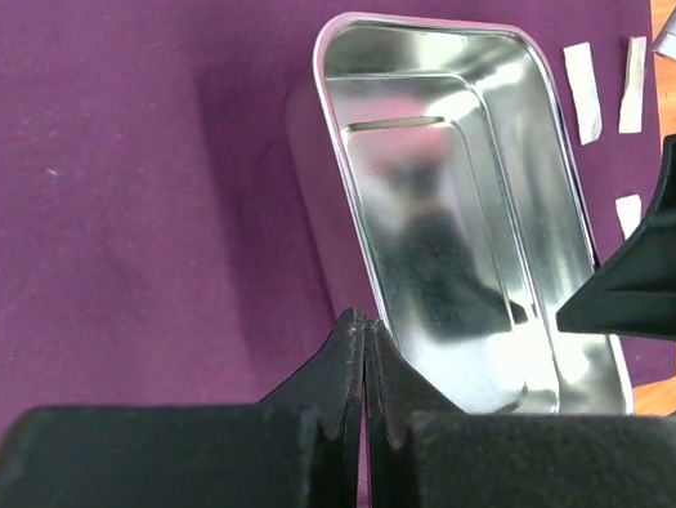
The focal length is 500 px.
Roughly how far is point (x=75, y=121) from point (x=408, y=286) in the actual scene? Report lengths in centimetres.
About 18.6 centimetres.
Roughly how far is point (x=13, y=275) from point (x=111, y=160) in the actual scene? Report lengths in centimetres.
About 7.0 centimetres.
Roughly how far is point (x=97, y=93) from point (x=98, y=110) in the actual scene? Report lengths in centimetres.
About 0.8 centimetres.
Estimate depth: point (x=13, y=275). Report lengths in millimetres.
Point (x=13, y=275) sits about 241 millimetres away.
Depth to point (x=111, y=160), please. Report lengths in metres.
The depth is 0.253 metres.
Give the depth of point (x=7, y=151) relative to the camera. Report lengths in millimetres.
236 millimetres or so.
